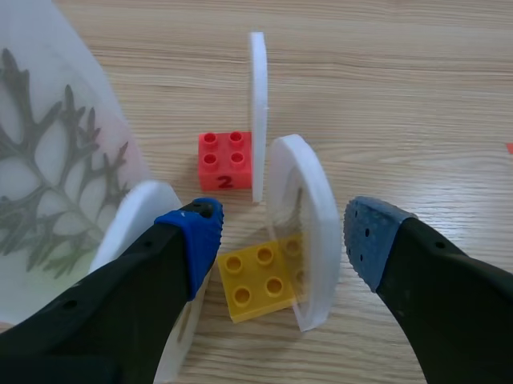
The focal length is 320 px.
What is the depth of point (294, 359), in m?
0.15
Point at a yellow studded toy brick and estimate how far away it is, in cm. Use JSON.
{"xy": [256, 281], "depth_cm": 14.8}
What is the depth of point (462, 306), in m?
0.08
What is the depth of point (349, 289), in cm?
17.2
